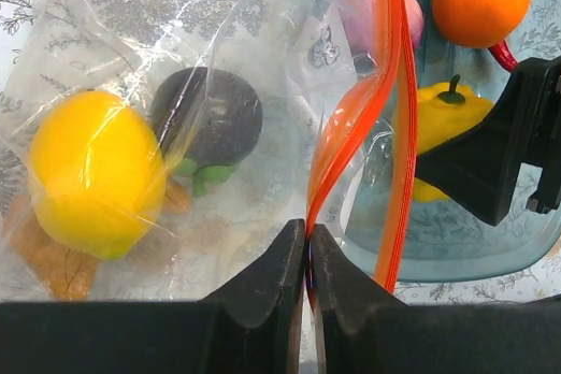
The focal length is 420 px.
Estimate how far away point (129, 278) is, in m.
0.291
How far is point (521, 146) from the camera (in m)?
0.238
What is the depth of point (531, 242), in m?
0.447
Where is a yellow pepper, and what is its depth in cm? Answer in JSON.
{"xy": [449, 108], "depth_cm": 31.8}
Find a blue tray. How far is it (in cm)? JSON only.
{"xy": [451, 246], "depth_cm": 40.3}
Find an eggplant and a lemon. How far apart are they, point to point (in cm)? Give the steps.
Eggplant: at (227, 133), depth ≈ 27.8 cm
Lemon: at (98, 176), depth ≈ 20.4 cm
Offset across the image ≈ 5.7 cm
Depth offset = 27.8 - 20.4 = 7.4 cm
Total distance = sqrt(offset across the image^2 + depth offset^2) = sqrt(5.7^2 + 7.4^2) = 9.3 cm
